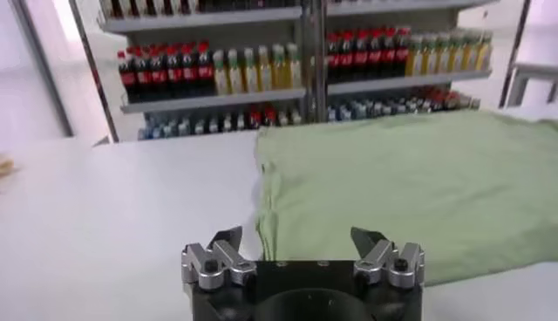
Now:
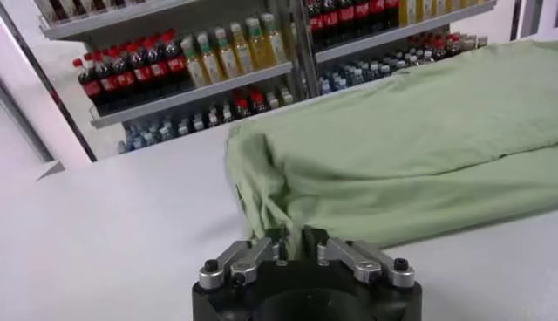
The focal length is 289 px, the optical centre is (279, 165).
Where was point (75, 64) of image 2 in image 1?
[119, 55]
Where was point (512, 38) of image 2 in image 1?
[500, 106]
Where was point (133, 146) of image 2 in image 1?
[152, 136]
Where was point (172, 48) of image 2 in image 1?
[204, 57]
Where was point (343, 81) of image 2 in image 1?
[349, 114]
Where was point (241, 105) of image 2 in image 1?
[254, 117]
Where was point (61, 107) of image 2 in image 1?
[99, 89]
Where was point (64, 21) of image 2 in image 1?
[119, 18]
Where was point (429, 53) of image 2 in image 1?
[428, 104]
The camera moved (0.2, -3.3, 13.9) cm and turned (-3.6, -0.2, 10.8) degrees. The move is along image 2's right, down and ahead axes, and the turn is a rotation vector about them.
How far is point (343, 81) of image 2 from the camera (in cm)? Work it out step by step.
Same point in image 1: (349, 114)
Lens distortion: small
With the camera's turn undone = (349, 114) rotated by (3.6, 0.2, -10.8) degrees = (338, 83)
Parallax in x = 338 − 343 = -5 px, too small to triangulate
Depth by eye ≈ 136.1 cm
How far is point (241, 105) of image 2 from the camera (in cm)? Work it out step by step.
Same point in image 1: (254, 117)
Lens distortion: small
With the camera's turn undone = (254, 117) rotated by (3.6, 0.2, -10.8) degrees = (244, 104)
Parallax in x = 244 − 241 = 3 px, too small to triangulate
Depth by eye ≈ 133.5 cm
